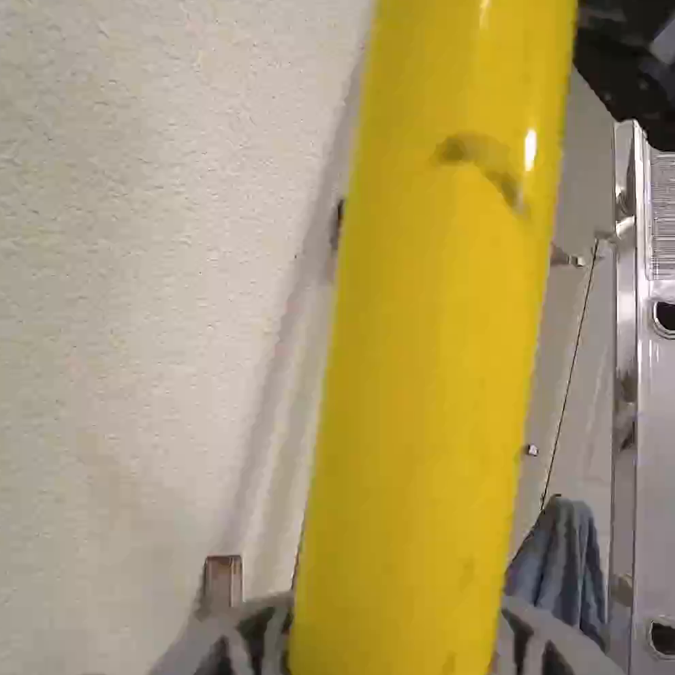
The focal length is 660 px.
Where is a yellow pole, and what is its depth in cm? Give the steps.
Pixel: (443, 256)
Opposite edges: (338, 280), (540, 307)
Size in the image = √((540 - 338)² + (307 - 280)²) = 204 px
Real size ≈ 2.7 cm
Depth = focal length · real size / size in the image = 660 · 2.7 / 204 = 8.7 cm
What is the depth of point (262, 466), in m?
0.486
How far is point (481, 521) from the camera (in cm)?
8.7
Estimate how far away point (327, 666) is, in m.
0.087
